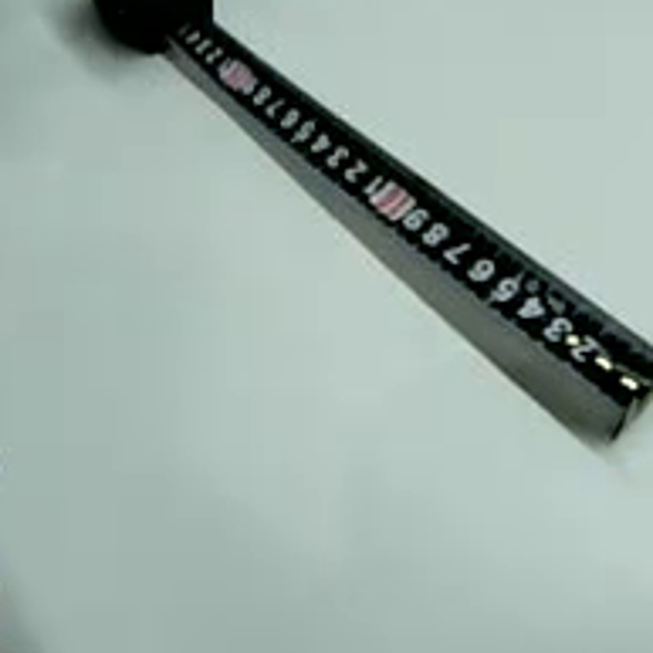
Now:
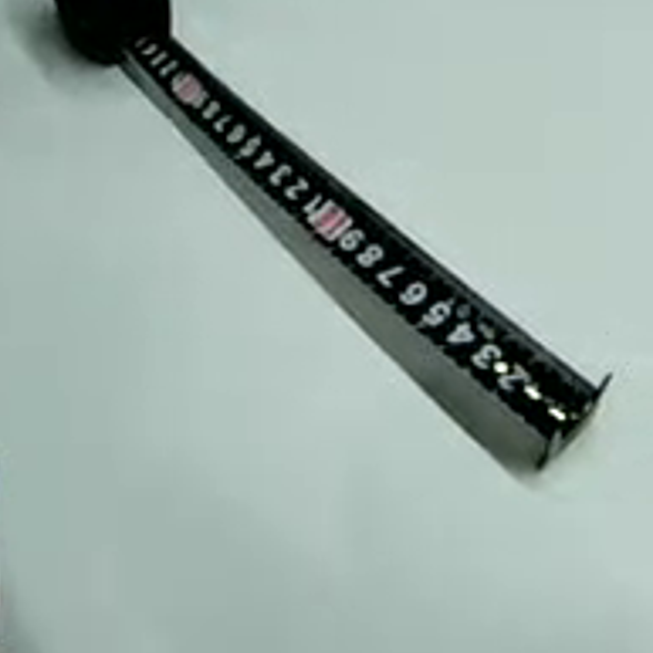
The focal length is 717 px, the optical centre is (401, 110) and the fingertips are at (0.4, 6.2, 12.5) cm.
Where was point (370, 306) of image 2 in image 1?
[438, 283]
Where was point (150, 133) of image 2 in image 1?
[198, 120]
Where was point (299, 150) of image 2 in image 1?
[355, 132]
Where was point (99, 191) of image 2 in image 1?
[142, 179]
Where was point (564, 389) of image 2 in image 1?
[636, 358]
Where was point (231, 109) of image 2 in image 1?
[283, 94]
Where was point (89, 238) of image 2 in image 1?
[141, 224]
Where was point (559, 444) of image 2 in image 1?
[634, 412]
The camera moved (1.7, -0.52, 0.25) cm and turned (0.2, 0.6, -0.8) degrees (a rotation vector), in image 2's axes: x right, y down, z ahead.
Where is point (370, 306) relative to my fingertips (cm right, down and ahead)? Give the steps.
In image 1: (438, 283)
Lens distortion: small
Without the rotation = (438, 283) rotated by (-0.2, -0.6, 0.8) degrees = (428, 286)
Shift in x = 428 − 370 = 58 px
Pixels from centre = 428 − 401 = 27 px
Depth = (focal length × move right − pixels from centre × move ahead) / shift = (717 × 1.7 − 27 × 0.25) / 58 = (1218.9 − 6.75) / 58 = 1212.15 / 58 = 20.9 cm
Right of the camera ≈ -0.9 cm
Down from the camera ≈ 5.9 cm
Offset = (right, down, depth) − fingertips = (-0.9, 5.9, 20.9) − (0.4, 6.2, 12.5) = (-1.3, -0.3, 8.4) cm
Between the fingers? no
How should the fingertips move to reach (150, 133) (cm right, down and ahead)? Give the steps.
In image 1: (198, 120)
Lens distortion: too large to triangulate
Depth ≈ 27.9 cm
Right of the camera ≈ -10.2 cm
Down from the camera ≈ 0.9 cm
Offset = (right, down, depth) − fingertips = (-10.2, 0.9, 27.9) − (0.4, 6.2, 12.5) = (-10.6, -5.3, 15.4) cm
Between the fingers? no
